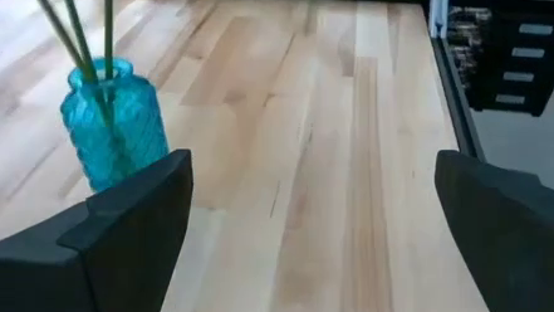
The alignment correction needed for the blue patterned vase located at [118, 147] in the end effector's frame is 10.5 cm left and 5.5 cm down.
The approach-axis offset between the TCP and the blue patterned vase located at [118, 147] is 11.6 cm.
